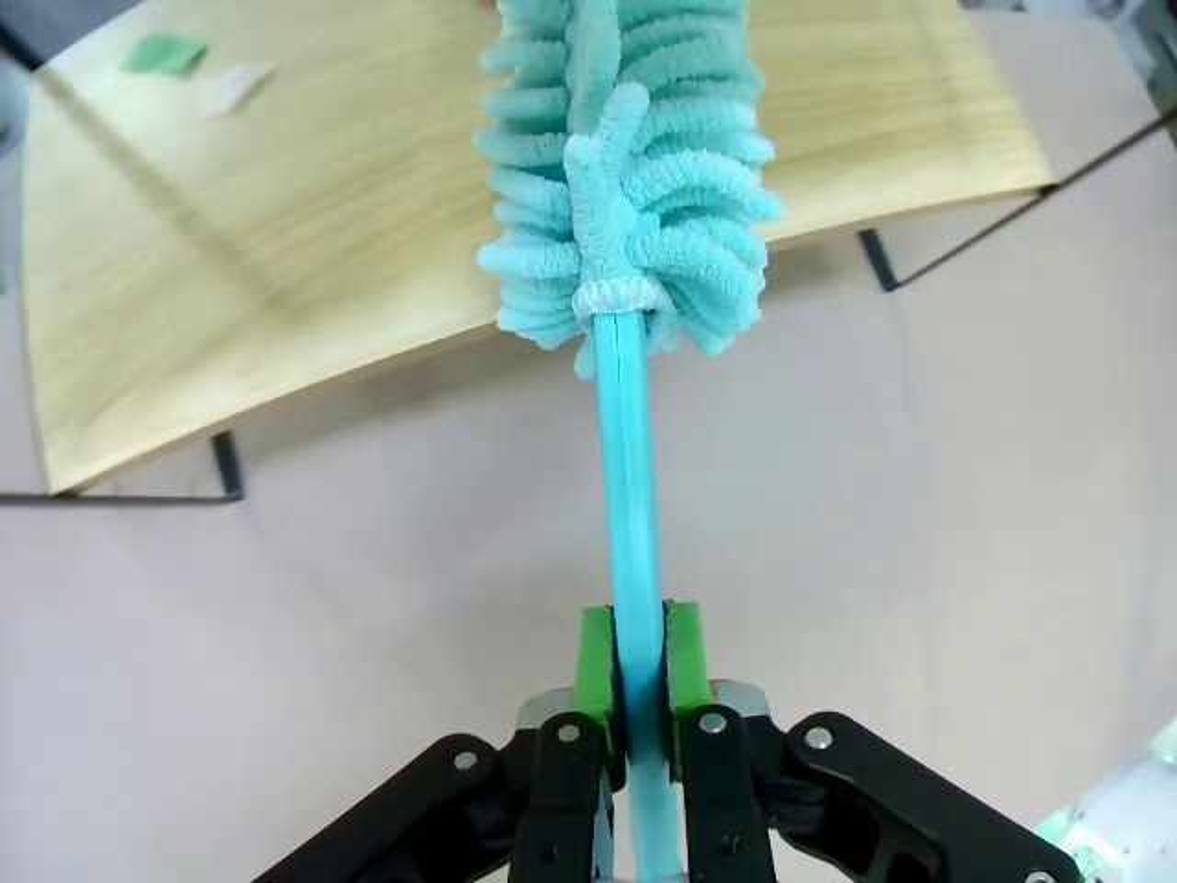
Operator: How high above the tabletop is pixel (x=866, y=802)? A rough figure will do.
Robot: 102 millimetres
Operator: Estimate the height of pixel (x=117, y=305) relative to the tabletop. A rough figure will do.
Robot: 0 millimetres
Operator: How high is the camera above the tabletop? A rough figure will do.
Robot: 189 millimetres
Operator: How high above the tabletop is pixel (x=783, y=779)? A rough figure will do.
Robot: 92 millimetres
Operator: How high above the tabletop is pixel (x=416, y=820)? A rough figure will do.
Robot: 98 millimetres
